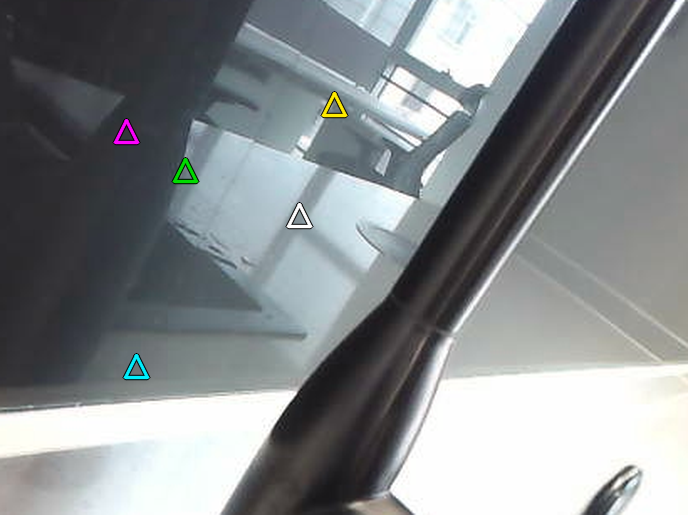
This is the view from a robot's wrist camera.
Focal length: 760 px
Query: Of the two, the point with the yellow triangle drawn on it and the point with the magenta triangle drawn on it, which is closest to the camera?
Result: the point with the magenta triangle drawn on it
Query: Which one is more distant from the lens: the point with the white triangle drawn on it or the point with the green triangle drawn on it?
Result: the point with the white triangle drawn on it
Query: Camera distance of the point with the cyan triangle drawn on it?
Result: approx. 27.8cm
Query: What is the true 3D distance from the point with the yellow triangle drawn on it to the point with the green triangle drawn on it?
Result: approx. 6.2cm
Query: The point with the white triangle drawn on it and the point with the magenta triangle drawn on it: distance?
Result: approx. 8.6cm
